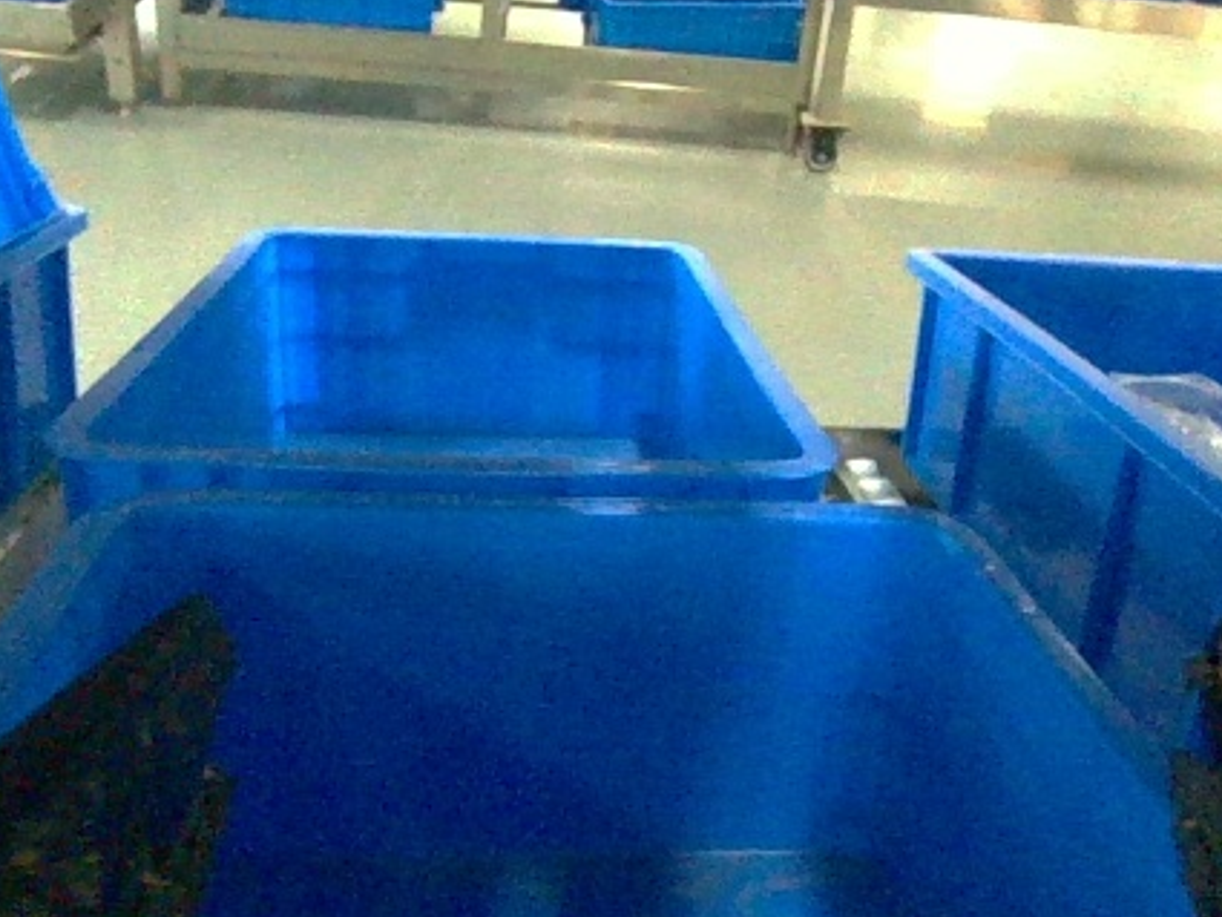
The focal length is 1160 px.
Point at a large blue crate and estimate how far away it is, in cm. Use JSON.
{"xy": [337, 360], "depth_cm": 87.4}
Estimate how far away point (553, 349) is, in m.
0.887
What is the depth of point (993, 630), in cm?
39.4
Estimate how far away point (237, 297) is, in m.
0.749
